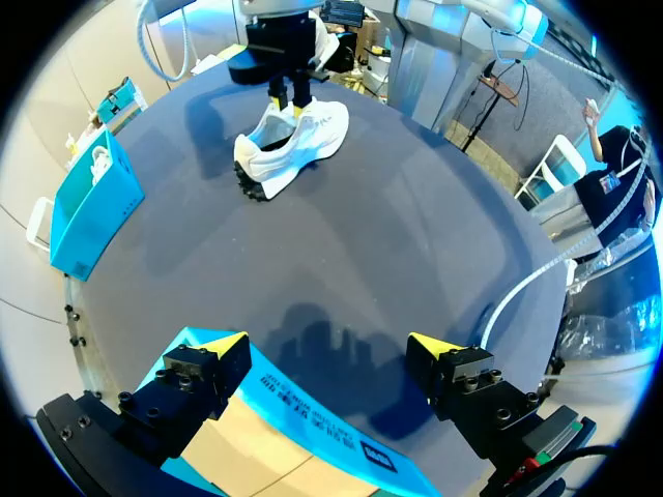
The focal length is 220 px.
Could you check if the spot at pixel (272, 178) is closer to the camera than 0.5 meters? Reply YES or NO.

YES.

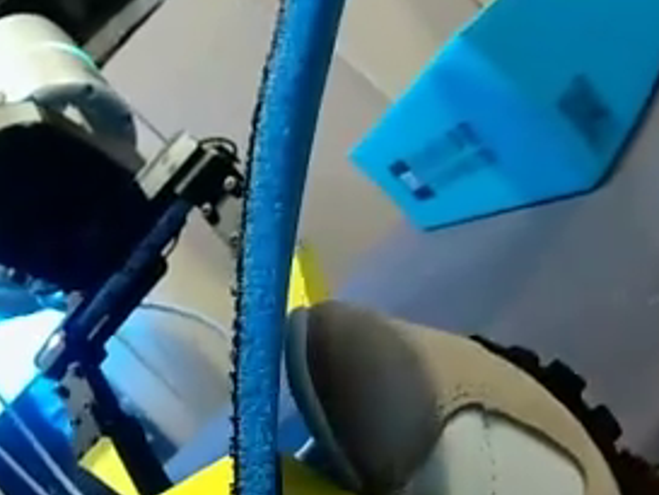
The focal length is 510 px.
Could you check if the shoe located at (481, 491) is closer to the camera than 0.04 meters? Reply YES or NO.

NO.

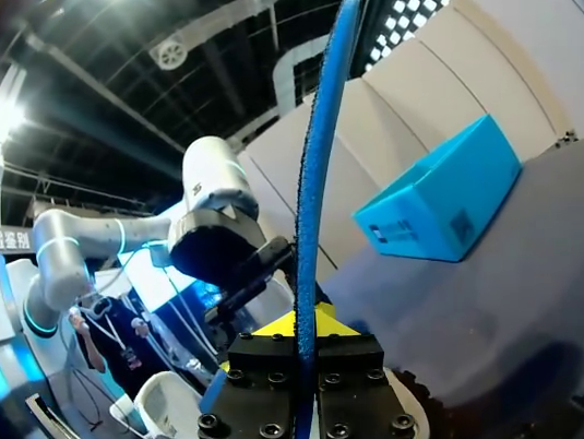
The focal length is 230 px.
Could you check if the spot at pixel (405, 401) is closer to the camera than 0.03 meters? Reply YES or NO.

NO.

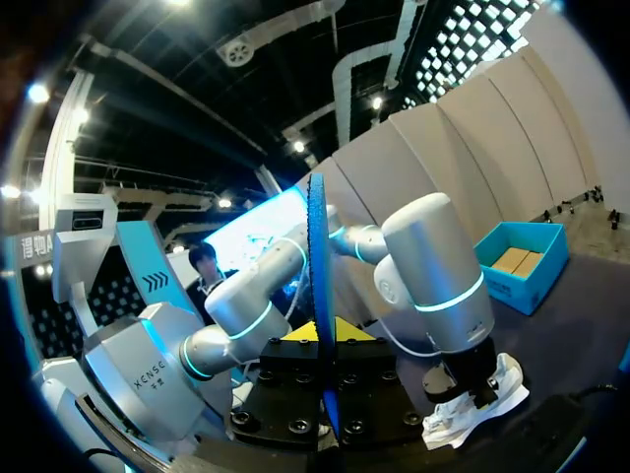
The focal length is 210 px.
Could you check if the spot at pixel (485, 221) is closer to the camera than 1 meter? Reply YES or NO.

NO.

